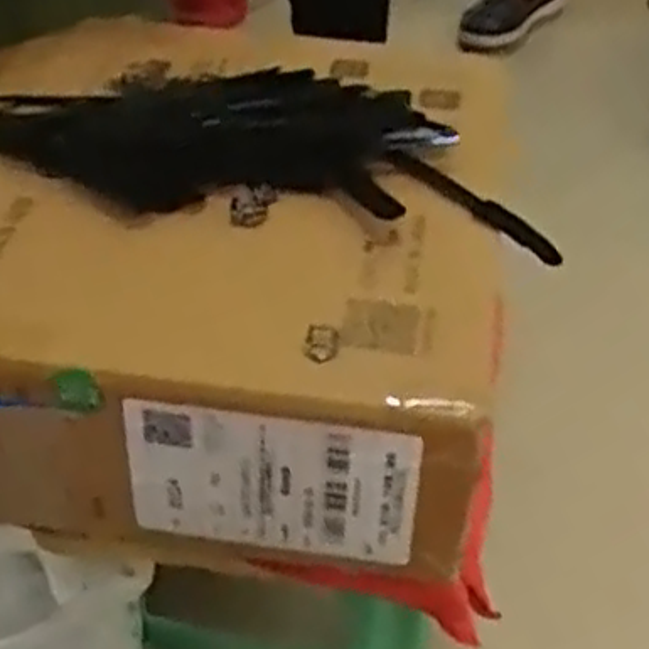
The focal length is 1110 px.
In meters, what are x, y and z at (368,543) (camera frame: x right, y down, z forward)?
(0.024, 0.119, 0.608)

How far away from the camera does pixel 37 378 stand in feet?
1.838

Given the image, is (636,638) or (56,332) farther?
(636,638)

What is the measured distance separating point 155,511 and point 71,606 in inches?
3.31

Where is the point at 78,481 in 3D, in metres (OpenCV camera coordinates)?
(-0.133, 0.085, 0.602)

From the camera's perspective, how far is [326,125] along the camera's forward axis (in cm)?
72.0

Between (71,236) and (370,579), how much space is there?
256mm

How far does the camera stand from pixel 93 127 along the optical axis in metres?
0.707

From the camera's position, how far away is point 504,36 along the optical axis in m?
1.492

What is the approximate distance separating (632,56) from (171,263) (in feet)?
3.666

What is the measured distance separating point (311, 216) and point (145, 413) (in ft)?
0.507

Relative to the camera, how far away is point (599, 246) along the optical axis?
961 millimetres

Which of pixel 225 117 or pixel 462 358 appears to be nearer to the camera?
pixel 462 358

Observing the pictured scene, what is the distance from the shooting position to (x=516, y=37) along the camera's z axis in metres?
1.498

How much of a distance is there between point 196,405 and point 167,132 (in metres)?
0.213

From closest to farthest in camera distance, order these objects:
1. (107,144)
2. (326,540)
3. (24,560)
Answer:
1. (326,540)
2. (107,144)
3. (24,560)

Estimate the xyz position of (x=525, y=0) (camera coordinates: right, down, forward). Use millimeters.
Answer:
(276, -445, 1516)

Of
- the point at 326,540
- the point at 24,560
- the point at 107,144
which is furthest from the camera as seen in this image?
the point at 24,560

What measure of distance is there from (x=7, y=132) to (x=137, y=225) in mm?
117

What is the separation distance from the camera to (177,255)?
0.624 metres

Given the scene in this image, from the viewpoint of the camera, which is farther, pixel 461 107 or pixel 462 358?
pixel 461 107

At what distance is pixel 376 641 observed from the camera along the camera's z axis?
0.785 metres

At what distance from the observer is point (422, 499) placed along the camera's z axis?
57.8 cm
